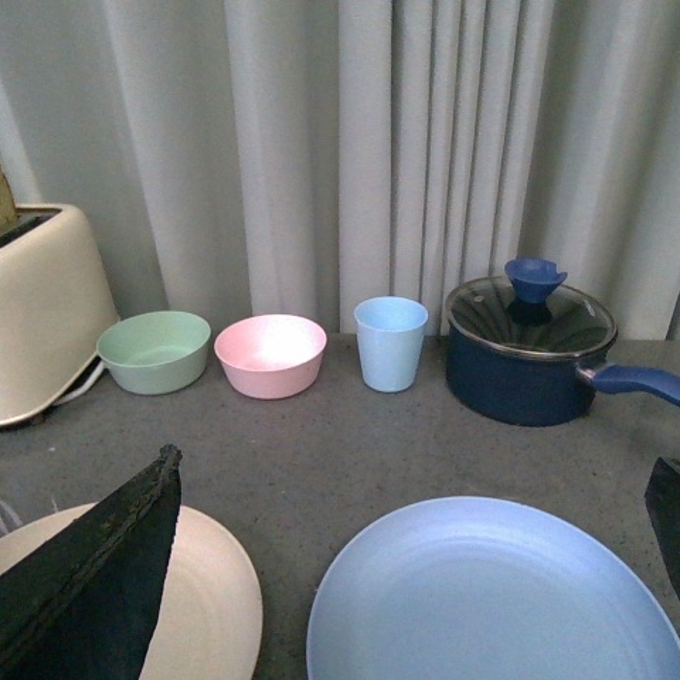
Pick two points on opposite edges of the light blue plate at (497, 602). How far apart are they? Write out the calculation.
True size: about 21.4 cm
Edge pixels: (319, 587), (646, 587)
Apparent size = 646 - 319 = 327 px
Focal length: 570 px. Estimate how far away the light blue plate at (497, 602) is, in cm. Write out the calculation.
Distance from the camera = focal length * true size / apparent size = 570 * 21.4 / 327 = 37.3 cm
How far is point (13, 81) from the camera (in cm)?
56.2
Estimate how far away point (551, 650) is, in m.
0.35
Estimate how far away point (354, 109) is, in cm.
56.6
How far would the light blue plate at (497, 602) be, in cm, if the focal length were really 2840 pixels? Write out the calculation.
Distance from the camera = focal length * true size / apparent size = 2840 * 21.4 / 327 = 185.9 cm
